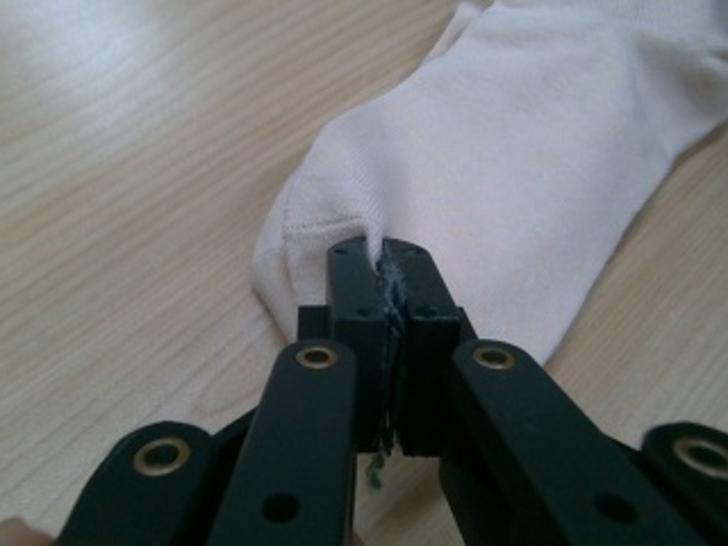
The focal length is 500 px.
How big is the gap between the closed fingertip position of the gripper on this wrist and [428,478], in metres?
0.044

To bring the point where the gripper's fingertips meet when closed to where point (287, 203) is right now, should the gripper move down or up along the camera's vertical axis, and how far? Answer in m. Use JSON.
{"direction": "up", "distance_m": 0.024}

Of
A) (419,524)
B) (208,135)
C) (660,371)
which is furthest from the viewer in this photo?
(208,135)

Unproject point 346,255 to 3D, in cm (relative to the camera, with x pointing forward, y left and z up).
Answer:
(10.1, 0.4, 0.3)

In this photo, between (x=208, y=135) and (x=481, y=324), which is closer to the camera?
(x=481, y=324)

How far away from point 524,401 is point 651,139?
14.4cm

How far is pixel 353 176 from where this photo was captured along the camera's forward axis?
0.119 meters

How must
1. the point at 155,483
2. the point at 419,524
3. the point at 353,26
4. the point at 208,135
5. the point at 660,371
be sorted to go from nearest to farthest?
the point at 155,483 → the point at 419,524 → the point at 660,371 → the point at 208,135 → the point at 353,26

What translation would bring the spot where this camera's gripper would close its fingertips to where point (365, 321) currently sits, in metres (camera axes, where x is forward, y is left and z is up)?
(-0.033, 0.001, 0.000)

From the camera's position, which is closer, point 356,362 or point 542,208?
point 356,362

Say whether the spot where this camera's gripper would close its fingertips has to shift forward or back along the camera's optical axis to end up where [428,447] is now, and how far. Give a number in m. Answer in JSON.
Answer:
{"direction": "back", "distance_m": 0.028}

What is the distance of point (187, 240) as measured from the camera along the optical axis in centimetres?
13.9

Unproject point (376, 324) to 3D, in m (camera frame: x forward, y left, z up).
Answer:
(0.081, -0.002, -0.008)

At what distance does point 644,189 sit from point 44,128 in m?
0.194

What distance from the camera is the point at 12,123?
151mm

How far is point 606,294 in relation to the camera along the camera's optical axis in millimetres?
143

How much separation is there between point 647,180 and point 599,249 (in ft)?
0.136

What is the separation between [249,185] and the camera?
15.0 centimetres

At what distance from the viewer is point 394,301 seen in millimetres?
92

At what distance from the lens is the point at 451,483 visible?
0.259ft

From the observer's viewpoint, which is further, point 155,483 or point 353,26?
point 353,26

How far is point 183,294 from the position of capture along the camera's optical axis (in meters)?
0.131

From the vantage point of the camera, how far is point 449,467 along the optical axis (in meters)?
0.080

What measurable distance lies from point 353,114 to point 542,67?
7.6 cm

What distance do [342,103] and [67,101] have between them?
9.3 cm

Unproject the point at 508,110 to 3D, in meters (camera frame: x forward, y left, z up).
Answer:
(0.163, -0.046, 0.052)

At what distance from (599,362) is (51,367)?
143 millimetres
